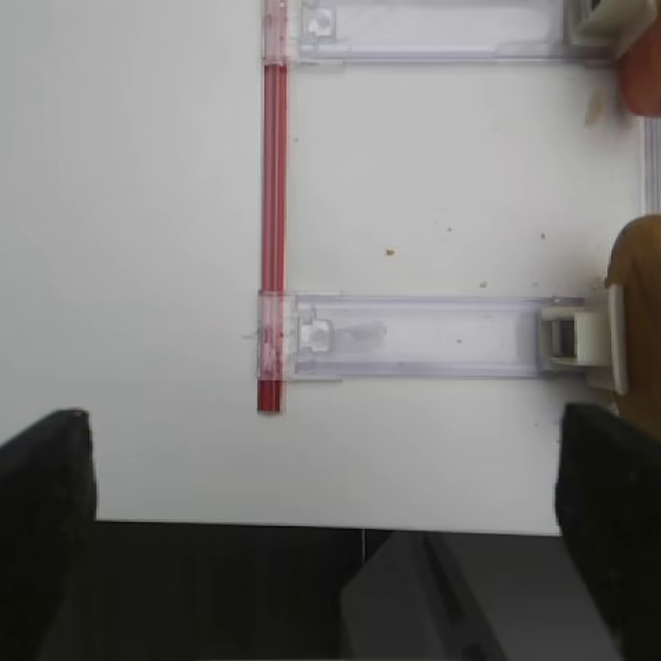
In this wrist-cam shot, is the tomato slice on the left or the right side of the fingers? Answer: right
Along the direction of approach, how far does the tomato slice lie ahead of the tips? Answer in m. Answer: 0.156
